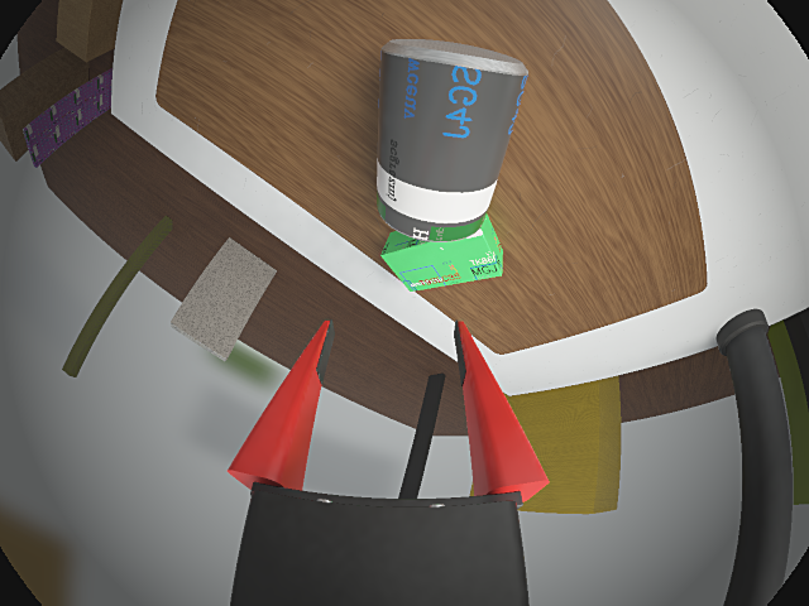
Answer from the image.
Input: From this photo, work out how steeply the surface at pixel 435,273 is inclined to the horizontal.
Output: 0 deg
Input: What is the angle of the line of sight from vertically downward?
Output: 56 deg
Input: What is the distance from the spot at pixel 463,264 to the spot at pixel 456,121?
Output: 138mm
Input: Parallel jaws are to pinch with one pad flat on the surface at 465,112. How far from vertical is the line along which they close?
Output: 17 deg
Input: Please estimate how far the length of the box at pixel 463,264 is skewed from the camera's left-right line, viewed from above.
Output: 31 deg
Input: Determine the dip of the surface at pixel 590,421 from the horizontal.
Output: 90 deg
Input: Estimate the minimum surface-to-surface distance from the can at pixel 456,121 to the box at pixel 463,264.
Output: 12mm
